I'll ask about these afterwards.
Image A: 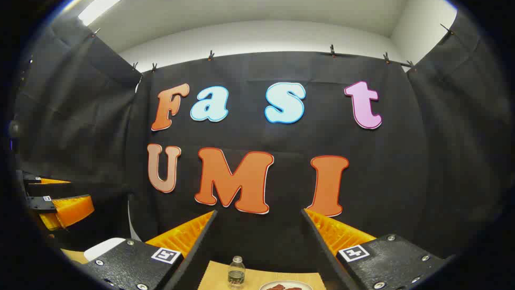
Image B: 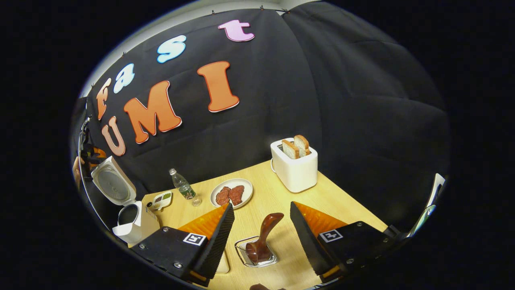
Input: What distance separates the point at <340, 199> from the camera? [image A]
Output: It's 0.614 m away.
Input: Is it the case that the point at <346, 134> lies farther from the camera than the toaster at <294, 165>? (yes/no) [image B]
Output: Yes.
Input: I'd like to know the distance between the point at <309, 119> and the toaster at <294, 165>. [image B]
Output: I get 0.490 m.
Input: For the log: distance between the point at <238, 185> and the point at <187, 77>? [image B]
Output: Around 0.663 m.
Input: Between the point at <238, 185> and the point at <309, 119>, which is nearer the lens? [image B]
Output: It looks like the point at <238, 185> is nearer.
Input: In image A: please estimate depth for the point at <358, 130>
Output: Approximately 0.654 m.
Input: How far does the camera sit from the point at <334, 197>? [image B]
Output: Estimated at 0.374 m.
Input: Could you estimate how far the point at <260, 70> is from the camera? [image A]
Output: Estimated at 0.832 m.
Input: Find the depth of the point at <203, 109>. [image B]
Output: Its depth is about 0.584 m.
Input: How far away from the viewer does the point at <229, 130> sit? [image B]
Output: Approximately 0.663 m.
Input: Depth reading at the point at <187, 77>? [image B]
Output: Its depth is about 0.488 m.
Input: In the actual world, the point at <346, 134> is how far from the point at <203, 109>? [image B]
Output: My estimate is 0.768 m.
